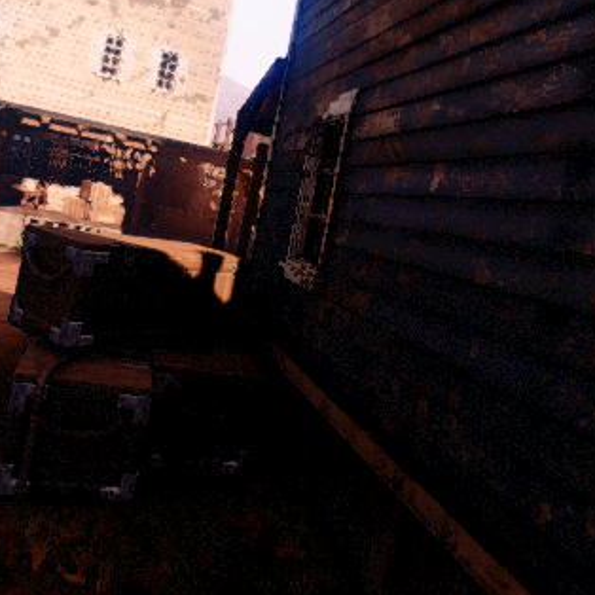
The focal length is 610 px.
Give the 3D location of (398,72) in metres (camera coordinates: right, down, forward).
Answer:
(0.71, -1.61, 4.19)

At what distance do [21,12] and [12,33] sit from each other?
749 millimetres

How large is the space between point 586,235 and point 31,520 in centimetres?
374

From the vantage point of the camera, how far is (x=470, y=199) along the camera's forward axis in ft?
10.7

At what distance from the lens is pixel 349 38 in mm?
5191

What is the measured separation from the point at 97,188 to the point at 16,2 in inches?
261

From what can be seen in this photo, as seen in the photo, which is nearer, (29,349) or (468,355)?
(468,355)

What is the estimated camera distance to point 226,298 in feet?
20.3

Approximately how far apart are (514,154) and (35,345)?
12.7 feet

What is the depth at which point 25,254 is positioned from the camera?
17.1 ft

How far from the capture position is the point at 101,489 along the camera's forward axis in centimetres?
451

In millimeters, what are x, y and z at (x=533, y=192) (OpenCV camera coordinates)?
(1048, -495, 2789)

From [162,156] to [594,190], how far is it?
19895mm

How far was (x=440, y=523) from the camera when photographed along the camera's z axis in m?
3.04

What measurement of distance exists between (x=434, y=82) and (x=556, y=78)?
1.10 m

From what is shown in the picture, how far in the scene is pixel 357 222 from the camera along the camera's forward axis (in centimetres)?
458

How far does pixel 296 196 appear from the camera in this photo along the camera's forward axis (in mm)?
6073

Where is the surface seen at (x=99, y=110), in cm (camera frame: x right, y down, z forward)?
(-680, -643, 1949)

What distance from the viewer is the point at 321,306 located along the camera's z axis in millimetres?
5050
